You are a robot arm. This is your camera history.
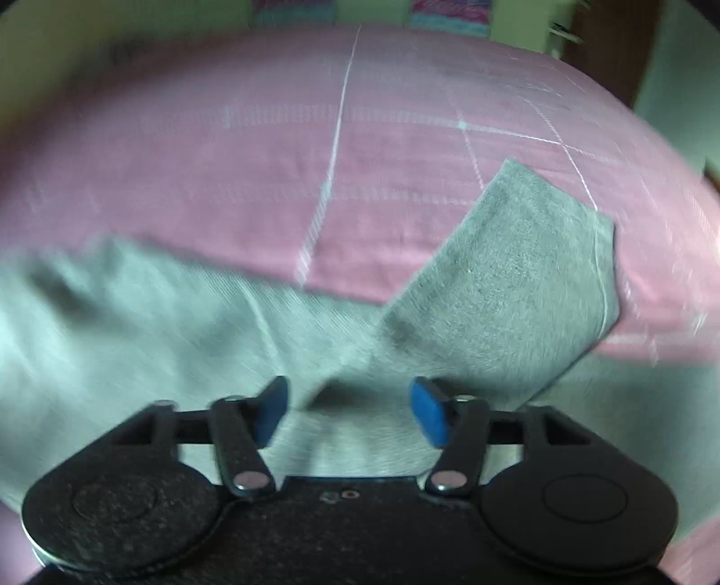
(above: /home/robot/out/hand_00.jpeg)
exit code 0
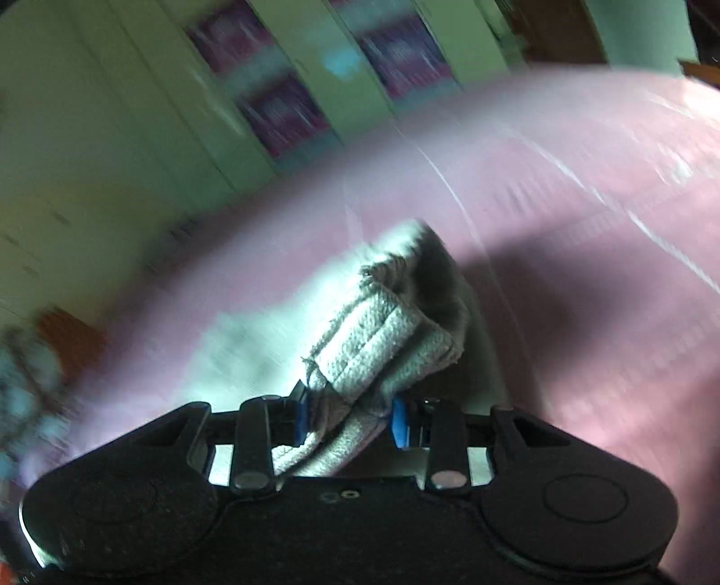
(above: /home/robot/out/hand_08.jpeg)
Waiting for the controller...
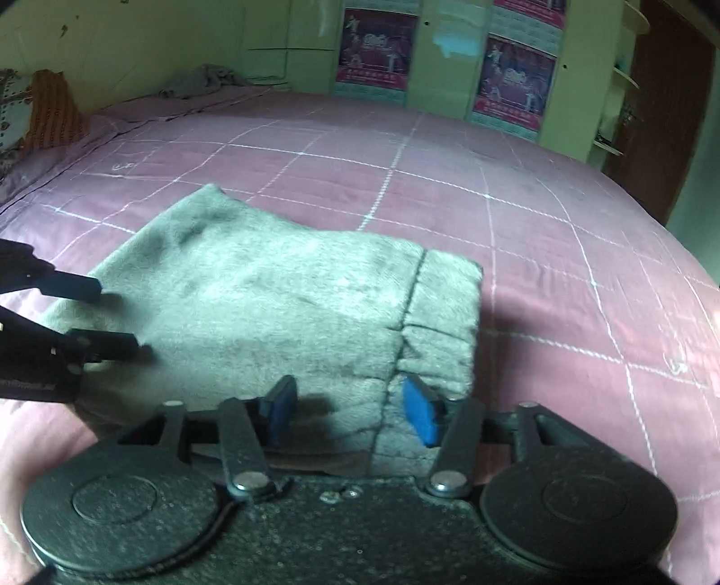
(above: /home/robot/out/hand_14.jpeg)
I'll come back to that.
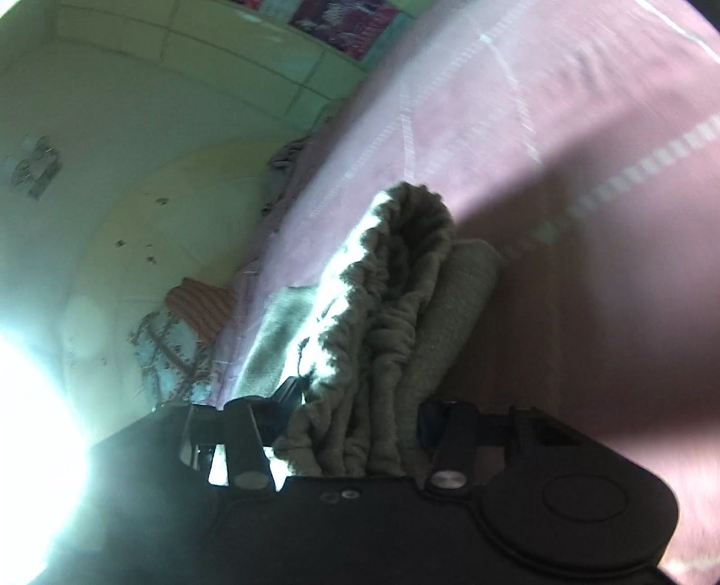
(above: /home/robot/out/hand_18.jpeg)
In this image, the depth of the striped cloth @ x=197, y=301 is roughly 98.3 cm.
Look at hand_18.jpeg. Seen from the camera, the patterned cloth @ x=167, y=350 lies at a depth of 93.8 cm.
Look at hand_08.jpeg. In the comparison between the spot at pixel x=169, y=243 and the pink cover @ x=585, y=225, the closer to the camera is the pink cover @ x=585, y=225.
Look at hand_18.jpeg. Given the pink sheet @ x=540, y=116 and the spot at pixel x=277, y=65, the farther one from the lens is the spot at pixel x=277, y=65.
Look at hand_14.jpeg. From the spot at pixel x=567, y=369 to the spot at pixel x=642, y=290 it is 34.7 cm.
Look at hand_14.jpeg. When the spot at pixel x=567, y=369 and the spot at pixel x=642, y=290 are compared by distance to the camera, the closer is the spot at pixel x=567, y=369.
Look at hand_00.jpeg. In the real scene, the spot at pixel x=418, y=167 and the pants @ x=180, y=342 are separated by 24.3 cm, point to point.
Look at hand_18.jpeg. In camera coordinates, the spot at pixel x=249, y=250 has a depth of 109.6 cm.
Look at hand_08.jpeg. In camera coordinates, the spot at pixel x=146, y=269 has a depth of 136.9 cm.
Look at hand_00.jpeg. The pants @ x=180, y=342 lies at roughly 18.5 cm from the camera.
